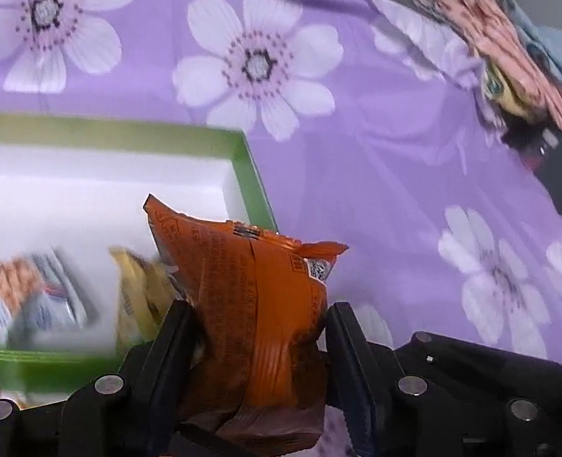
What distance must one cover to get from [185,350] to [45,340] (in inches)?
6.93

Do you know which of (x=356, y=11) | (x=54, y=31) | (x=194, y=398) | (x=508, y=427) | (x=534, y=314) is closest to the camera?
(x=508, y=427)

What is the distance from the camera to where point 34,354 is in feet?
0.49

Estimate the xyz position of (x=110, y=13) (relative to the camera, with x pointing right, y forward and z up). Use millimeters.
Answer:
(-212, 397, 269)

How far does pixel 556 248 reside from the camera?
0.60 meters

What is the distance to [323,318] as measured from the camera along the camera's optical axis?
118 mm

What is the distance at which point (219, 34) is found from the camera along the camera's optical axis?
18.33 inches

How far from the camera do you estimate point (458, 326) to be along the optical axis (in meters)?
0.36

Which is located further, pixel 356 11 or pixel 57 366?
pixel 356 11

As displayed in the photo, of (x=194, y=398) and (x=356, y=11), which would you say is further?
(x=356, y=11)

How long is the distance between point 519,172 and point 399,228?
45.0cm

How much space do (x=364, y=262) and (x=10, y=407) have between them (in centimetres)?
34.0

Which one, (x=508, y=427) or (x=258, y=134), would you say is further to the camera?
(x=258, y=134)

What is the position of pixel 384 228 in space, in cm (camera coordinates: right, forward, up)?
(11.5, 41.9, -0.1)

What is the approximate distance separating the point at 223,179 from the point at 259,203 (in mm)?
91

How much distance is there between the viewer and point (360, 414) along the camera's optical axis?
78mm

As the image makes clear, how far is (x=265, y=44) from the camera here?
0.49 metres

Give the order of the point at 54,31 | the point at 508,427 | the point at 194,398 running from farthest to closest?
the point at 54,31 > the point at 194,398 > the point at 508,427

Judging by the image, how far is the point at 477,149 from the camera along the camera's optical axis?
2.239 ft

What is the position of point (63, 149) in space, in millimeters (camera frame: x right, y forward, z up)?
(-184, 286, 66)

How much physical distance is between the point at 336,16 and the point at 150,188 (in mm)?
381

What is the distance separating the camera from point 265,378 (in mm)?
101

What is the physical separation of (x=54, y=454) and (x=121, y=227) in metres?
0.26
